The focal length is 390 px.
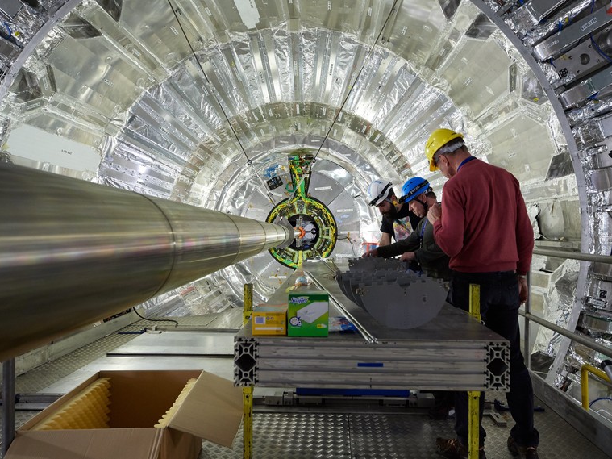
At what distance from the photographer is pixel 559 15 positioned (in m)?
2.16

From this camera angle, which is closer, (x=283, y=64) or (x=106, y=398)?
(x=106, y=398)

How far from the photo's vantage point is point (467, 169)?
1765 millimetres

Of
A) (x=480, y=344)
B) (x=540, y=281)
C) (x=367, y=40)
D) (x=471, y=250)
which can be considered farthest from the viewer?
(x=367, y=40)

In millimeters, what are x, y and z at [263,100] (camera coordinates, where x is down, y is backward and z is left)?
(-1259, -3869, 413)

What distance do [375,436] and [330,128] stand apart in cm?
285

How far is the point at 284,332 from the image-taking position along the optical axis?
1300 millimetres

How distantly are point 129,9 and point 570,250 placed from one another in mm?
3330

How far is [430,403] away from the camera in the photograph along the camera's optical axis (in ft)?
7.36

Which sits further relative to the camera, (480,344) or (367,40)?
(367,40)

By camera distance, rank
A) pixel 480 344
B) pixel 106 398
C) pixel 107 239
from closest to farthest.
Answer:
1. pixel 107 239
2. pixel 480 344
3. pixel 106 398

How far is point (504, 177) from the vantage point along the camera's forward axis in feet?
5.82

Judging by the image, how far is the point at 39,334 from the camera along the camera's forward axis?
24.0 inches

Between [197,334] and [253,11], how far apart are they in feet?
9.21

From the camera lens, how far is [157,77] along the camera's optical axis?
10.8 feet

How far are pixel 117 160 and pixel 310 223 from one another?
2.22 meters

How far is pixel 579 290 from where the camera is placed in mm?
2319

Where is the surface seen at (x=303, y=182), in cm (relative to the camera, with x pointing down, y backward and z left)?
(-55, -465, 2)

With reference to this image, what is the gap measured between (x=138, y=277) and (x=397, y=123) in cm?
343

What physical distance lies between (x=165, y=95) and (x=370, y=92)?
6.00 ft

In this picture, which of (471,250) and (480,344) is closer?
(480,344)

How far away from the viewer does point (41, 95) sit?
8.66ft

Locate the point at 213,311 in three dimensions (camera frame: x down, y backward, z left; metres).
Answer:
(0.93, -4.51, 1.04)
